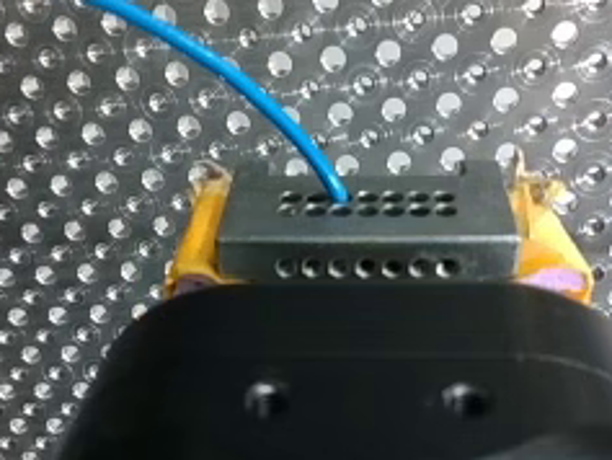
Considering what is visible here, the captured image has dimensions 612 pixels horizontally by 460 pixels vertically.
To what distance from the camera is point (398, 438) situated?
0.070m

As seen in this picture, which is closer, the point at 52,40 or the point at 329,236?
the point at 329,236

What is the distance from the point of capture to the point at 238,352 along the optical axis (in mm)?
81

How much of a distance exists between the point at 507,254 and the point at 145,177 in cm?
22.3

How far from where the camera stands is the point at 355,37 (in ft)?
0.913

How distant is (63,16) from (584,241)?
0.700ft

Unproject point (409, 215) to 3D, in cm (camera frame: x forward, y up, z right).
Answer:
(12.4, 0.2, 1.7)

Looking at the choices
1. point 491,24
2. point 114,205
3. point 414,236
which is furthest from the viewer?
point 114,205

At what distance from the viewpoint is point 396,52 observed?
10.92 inches

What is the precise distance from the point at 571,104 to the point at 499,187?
158mm

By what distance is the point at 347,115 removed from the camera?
0.952ft

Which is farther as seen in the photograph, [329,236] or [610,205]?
[610,205]

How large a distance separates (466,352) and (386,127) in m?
0.215

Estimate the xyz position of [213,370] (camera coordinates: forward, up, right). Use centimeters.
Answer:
(7.9, -1.4, -1.0)

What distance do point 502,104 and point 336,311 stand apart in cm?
20.9

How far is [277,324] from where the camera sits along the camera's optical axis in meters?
0.086

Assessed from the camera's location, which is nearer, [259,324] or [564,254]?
[259,324]

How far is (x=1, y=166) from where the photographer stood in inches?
12.98

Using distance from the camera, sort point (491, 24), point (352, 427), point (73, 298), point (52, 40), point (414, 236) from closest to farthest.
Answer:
point (352, 427) → point (414, 236) → point (491, 24) → point (52, 40) → point (73, 298)

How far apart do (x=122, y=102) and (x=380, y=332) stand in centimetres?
24.5

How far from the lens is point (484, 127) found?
11.17 inches

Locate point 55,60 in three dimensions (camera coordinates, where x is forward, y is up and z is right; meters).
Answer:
(0.307, 0.065, -0.096)

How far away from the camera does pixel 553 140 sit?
0.277 metres
